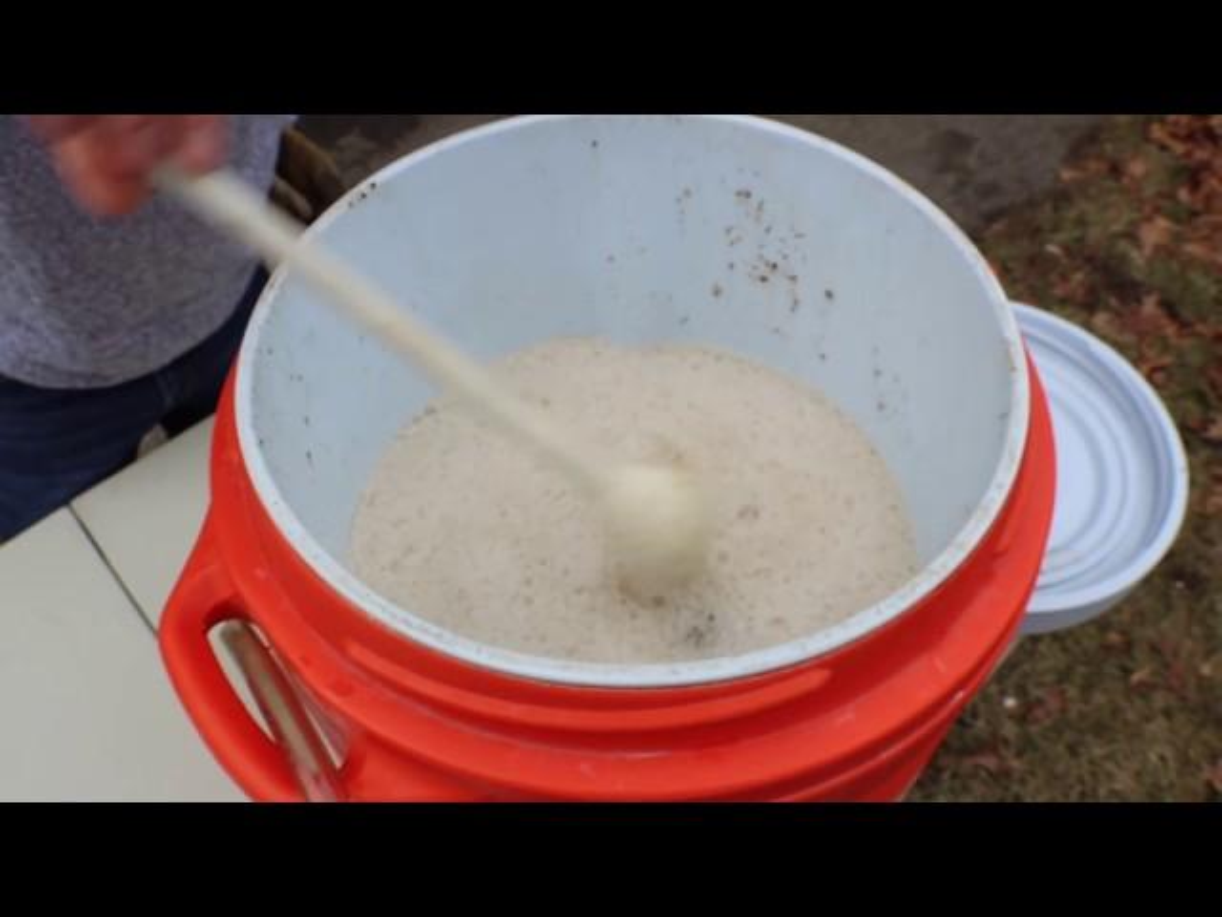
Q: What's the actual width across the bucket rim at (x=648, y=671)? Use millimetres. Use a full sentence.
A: In reality, the bucket rim at (x=648, y=671) is 289 mm wide.
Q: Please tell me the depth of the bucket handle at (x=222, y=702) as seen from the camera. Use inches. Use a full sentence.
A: The bucket handle at (x=222, y=702) is at a depth of 32.0 in.
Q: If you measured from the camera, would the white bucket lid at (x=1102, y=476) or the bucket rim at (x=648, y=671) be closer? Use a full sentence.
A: Comparing the white bucket lid at (x=1102, y=476) with the bucket rim at (x=648, y=671), the nearer to the camera is the bucket rim.
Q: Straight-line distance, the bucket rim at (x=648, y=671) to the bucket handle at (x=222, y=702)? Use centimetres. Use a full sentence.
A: The 3D distance between the bucket rim at (x=648, y=671) and the bucket handle at (x=222, y=702) comes to 19.6 cm.
